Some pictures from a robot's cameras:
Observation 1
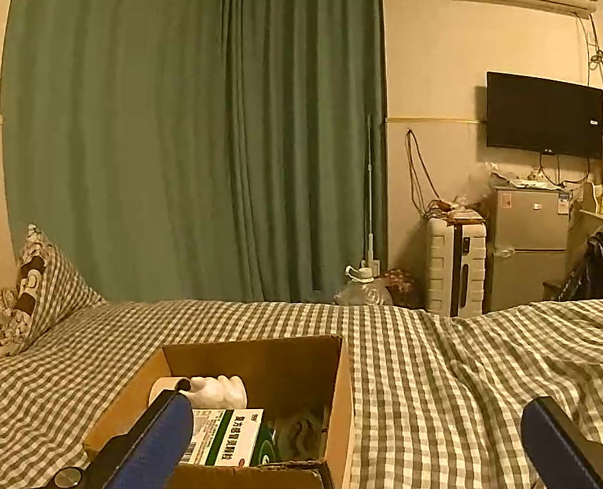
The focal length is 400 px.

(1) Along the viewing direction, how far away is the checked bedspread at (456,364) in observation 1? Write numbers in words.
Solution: fifty centimetres
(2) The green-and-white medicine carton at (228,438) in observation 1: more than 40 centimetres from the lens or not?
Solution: no
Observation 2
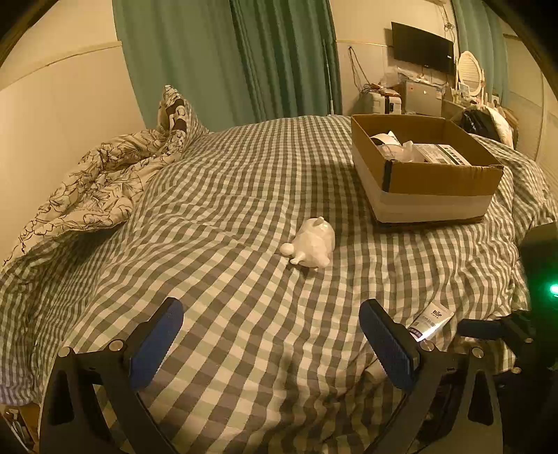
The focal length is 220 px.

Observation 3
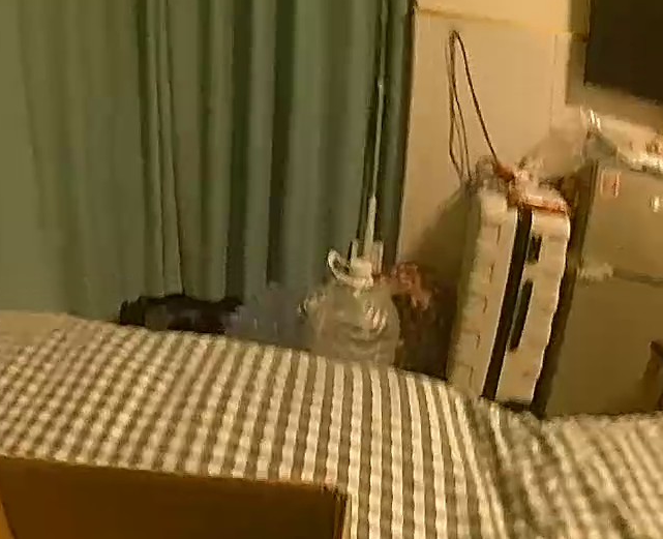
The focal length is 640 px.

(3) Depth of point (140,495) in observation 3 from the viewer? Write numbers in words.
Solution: thirty-three centimetres
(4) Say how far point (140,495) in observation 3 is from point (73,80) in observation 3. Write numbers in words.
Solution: one hundred sixty-four centimetres
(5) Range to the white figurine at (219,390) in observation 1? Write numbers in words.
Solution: thirty-nine centimetres
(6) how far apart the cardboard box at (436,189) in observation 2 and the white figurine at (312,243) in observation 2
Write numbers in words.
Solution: seventeen centimetres
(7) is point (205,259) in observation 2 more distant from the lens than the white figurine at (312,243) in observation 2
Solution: no
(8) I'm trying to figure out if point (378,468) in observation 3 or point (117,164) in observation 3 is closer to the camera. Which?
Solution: point (378,468) in observation 3
